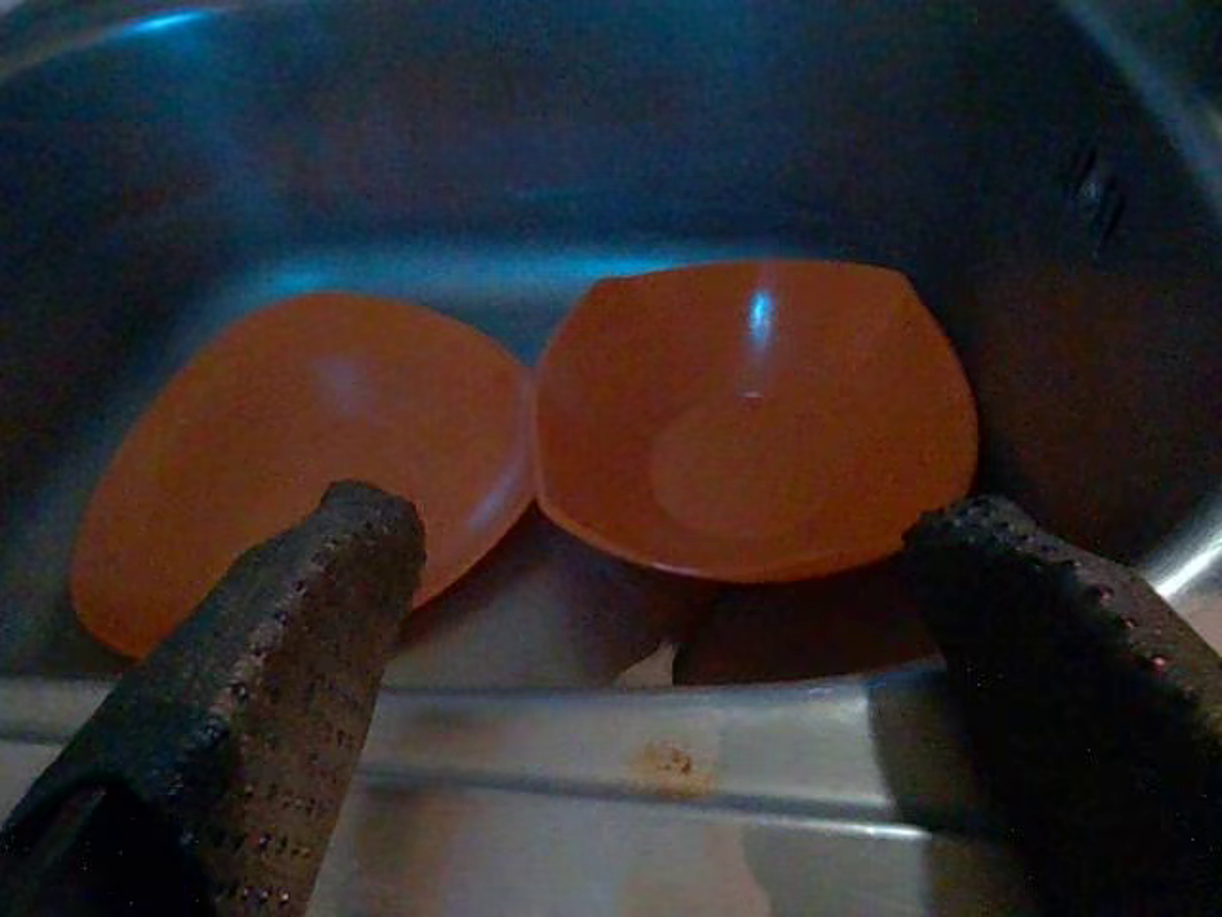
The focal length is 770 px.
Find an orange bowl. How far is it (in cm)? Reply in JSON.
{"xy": [749, 421], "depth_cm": 36.0}
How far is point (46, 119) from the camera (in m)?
0.363
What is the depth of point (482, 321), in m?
0.432
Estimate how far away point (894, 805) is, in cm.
8.0
